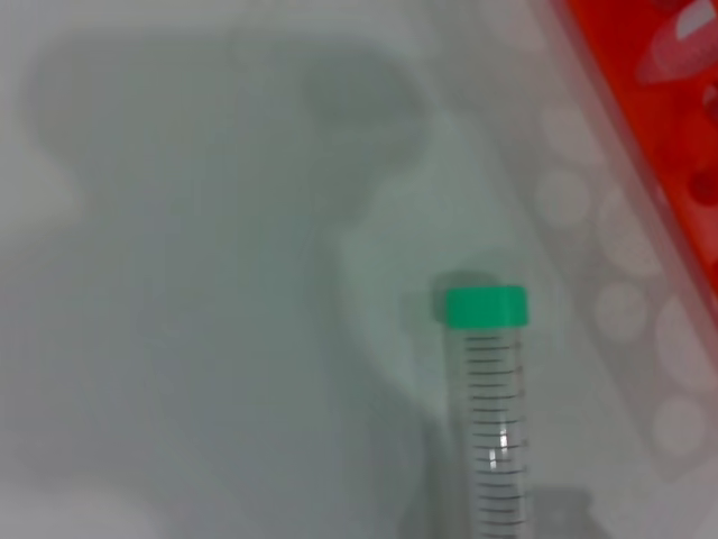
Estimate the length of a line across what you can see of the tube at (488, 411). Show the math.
Physical span ≈ 1.9 cm
Edge pixels: (451, 411), (523, 411)
Span in the image = 523 − 451 = 72 px
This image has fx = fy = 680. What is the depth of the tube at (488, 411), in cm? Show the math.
Distance from the camera = focal length × physical span / span in the image = 680 × 1.9 / 72 = 17.9 cm
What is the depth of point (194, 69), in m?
0.183
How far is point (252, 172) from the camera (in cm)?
18.4
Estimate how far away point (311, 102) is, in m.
0.188
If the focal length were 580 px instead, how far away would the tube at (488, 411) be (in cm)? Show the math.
Distance from the camera = focal length × physical span / span in the image = 580 × 1.9 / 72 = 15.3 cm
